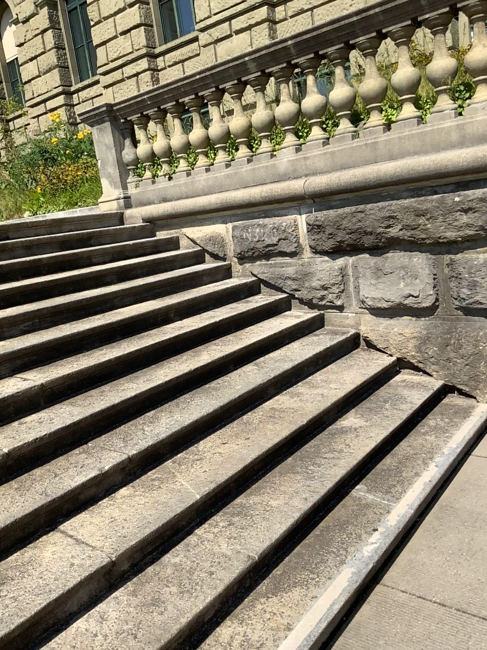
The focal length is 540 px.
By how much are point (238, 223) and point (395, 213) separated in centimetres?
138

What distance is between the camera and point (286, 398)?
3.36 m

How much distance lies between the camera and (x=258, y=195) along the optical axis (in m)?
4.50

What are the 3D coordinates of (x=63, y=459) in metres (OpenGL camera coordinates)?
(-0.82, -0.65, -2.47)

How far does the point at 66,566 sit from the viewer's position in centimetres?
195

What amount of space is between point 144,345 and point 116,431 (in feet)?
2.82

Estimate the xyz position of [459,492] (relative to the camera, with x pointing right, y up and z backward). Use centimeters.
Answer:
(114, -92, -285)

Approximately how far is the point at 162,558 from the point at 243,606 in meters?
0.37

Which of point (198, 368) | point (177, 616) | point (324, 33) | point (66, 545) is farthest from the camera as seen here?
point (324, 33)

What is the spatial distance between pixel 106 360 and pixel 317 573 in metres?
1.79

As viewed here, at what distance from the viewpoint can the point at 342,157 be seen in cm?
414

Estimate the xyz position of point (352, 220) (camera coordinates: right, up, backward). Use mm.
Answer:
(821, 722, -4023)

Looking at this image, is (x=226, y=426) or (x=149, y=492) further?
(x=226, y=426)

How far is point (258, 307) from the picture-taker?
4.45 meters

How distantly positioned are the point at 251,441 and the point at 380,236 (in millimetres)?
1939

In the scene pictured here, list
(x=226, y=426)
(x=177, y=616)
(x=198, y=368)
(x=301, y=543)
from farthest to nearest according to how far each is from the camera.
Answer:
1. (x=198, y=368)
2. (x=226, y=426)
3. (x=301, y=543)
4. (x=177, y=616)

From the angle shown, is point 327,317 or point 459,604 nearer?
point 459,604

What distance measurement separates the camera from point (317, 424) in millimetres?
3217

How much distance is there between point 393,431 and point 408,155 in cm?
191

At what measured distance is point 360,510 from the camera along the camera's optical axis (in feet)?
8.38

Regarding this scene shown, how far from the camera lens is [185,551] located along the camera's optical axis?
220 cm

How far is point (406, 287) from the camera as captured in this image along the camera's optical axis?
3920 mm

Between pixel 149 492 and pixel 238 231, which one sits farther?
pixel 238 231
